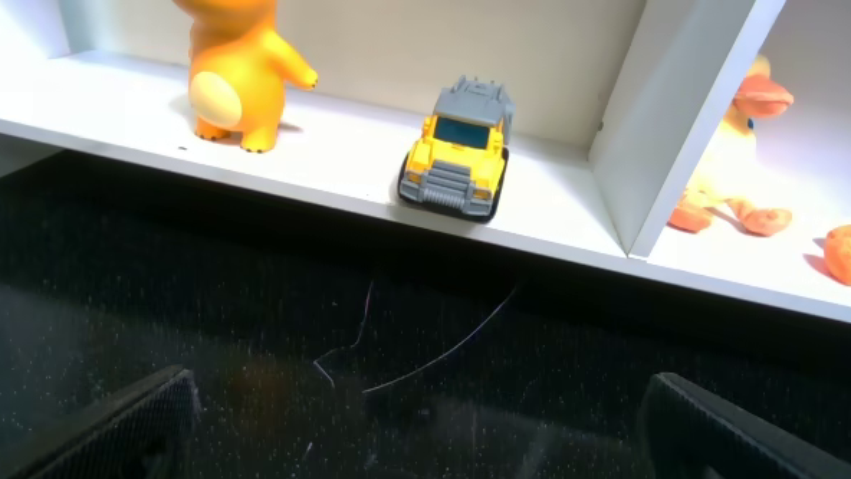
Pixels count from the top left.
Operator: how to center the jaws on the duck located at 764,104? left or right, up or down, how much
Robot: Right: 9.3 inches, up: 1.1 inches.
Operator: Forward distance along the approach axis, fingertips to the duck located at 764,104?
Robot: Roughly 10.8 inches.
